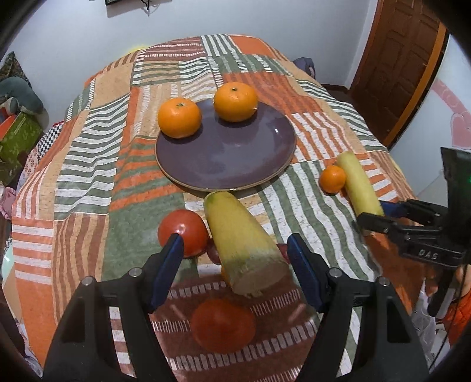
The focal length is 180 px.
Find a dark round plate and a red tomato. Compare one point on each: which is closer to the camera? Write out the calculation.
Dark round plate: pixel (226, 157), depth ~ 22.9 cm
Red tomato: pixel (185, 223), depth ~ 14.7 cm
Depths: 14.7 < 22.9
Closer: red tomato
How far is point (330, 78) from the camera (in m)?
1.522
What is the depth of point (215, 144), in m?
0.241
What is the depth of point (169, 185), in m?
0.202
